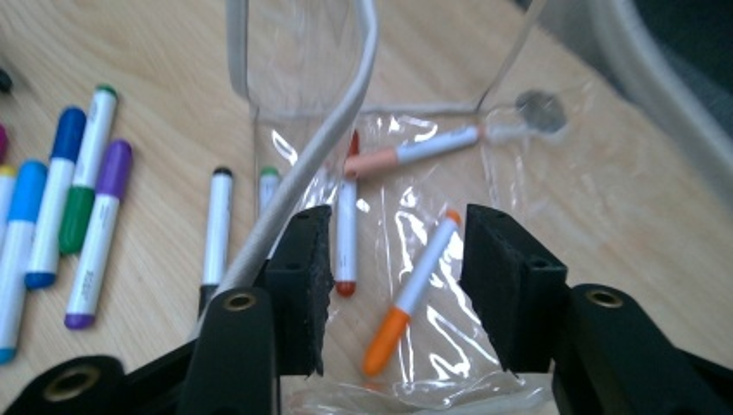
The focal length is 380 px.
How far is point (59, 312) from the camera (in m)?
0.24
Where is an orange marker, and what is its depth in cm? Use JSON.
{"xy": [382, 346], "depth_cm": 25.2}
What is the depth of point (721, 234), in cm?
33.3
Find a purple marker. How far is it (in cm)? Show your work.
Location: (118, 156)
Endpoints: (77, 328), (122, 140)
Apparent size = sqrt((122 - 77)^2 + (328 - 140)^2) = 193 px
Actual size ≈ 13.2 cm
Depth = focal length * actual size / apparent size = 380 * 13.2 / 193 = 26.0 cm
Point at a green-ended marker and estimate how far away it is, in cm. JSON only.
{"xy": [80, 199], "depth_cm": 25.8}
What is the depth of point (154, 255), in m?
0.27
